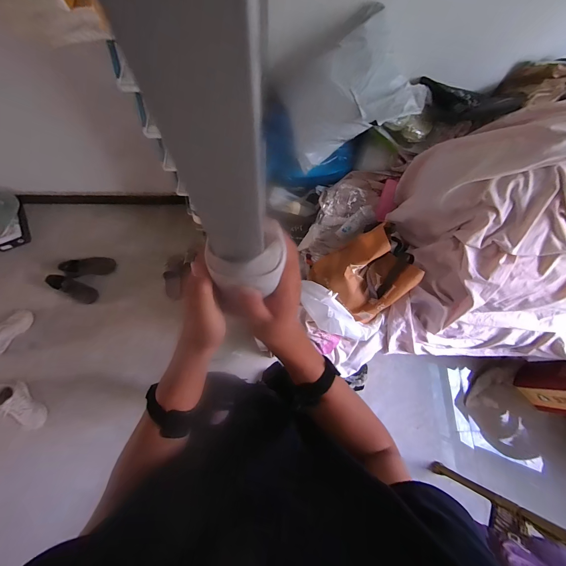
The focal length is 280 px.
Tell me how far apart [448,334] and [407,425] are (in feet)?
2.136

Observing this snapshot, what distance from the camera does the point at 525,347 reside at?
1120mm

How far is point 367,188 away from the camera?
1.023 meters

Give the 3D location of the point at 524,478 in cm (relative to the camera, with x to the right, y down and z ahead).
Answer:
(117.1, 94.4, 133.8)

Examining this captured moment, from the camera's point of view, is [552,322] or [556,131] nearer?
[556,131]

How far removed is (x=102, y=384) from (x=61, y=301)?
52.4 cm

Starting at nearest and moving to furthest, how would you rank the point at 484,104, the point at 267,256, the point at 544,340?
the point at 267,256
the point at 484,104
the point at 544,340

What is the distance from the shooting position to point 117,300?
5.215ft

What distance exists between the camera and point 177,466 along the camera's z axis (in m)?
0.331

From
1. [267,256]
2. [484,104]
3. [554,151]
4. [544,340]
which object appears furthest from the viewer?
[544,340]

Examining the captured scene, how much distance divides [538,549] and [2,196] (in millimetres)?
2962

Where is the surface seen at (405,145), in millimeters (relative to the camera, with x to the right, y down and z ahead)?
(419, -470, 943)

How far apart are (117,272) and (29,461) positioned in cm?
96.7

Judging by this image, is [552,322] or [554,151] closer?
[554,151]

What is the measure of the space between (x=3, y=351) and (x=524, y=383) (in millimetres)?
2690

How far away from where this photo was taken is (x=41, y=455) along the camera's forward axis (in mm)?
1302

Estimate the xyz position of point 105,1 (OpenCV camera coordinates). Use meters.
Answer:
(-0.047, -0.074, 0.073)

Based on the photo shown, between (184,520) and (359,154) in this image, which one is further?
(359,154)

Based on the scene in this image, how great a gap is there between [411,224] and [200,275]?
0.842m

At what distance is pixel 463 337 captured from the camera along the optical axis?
107.0cm

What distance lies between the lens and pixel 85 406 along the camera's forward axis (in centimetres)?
141.8

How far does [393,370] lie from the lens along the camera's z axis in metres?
1.461

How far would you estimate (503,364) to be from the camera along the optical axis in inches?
60.18
